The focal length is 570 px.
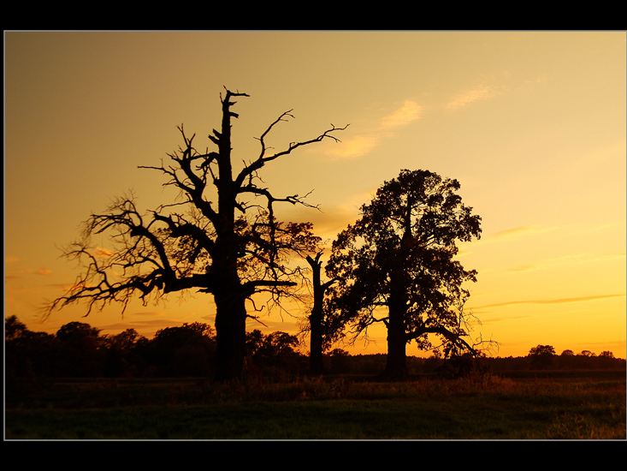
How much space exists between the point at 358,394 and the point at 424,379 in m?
7.02

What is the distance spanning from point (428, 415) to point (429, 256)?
14810mm

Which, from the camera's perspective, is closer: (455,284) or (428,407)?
(428,407)

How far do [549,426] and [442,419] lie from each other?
3.12 metres

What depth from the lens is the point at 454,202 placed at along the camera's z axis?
32.9m

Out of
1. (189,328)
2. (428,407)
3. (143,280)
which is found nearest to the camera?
(428,407)

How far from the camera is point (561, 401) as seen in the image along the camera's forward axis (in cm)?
2054

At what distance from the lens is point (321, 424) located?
15999mm

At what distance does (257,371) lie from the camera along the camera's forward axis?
83.5ft

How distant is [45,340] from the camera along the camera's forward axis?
21.3 meters

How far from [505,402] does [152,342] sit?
2298 cm

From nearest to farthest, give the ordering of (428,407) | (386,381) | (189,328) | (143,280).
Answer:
1. (428,407)
2. (143,280)
3. (386,381)
4. (189,328)

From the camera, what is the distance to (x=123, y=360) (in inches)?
1246

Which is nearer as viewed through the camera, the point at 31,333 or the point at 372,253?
the point at 31,333

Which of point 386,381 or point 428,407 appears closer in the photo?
point 428,407

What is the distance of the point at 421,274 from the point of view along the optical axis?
3134cm

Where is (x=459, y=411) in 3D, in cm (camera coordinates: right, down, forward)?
(483, 580, 1867)

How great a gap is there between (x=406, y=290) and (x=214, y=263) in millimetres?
11770

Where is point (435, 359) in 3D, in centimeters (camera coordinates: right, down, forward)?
(683, 690, 3157)

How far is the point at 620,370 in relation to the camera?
37329mm

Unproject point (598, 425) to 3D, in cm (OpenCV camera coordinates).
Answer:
(856, 569, 1698)

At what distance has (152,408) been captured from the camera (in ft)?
57.3

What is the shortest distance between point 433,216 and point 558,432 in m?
18.4
